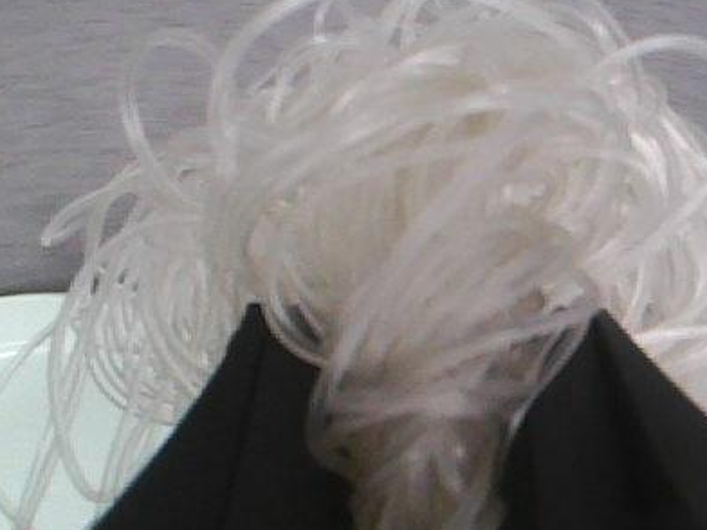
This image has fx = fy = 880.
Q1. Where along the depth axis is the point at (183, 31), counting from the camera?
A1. 33.3cm, roughly.

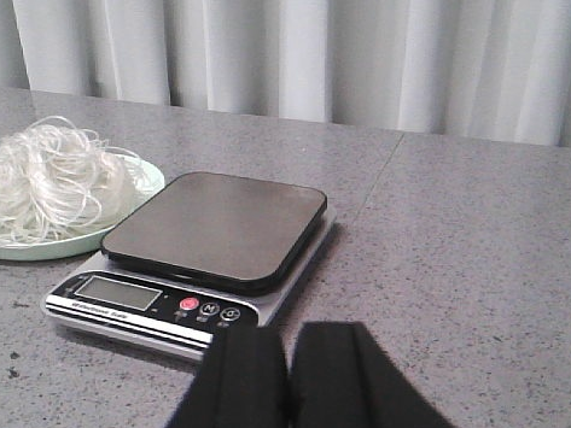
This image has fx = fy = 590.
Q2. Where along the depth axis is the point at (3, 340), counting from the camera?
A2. 38.7cm, roughly.

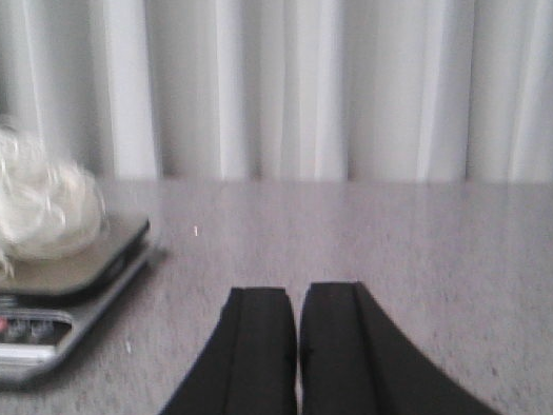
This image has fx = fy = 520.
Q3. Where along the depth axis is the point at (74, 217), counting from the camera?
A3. 39.1cm, roughly.

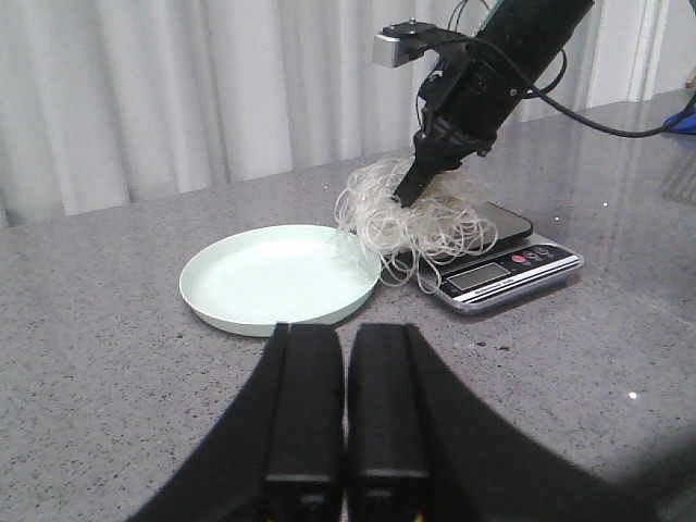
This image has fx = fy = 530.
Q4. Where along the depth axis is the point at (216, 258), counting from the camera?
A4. 53.9cm, roughly.

